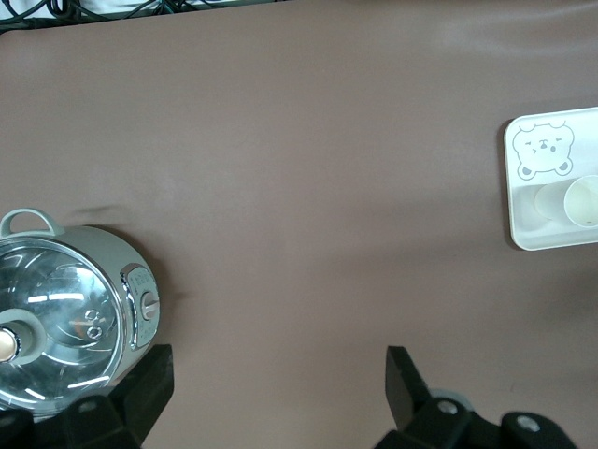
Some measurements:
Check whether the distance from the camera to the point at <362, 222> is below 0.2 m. nope
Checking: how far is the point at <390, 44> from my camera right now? 0.581 m
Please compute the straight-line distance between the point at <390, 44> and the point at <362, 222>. 0.291 m
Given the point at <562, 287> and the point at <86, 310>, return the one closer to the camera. the point at <86, 310>
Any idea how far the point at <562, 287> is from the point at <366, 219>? 0.359 m
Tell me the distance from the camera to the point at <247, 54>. 0.579 m
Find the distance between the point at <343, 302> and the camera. 0.613 m
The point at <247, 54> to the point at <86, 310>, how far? 0.455 m
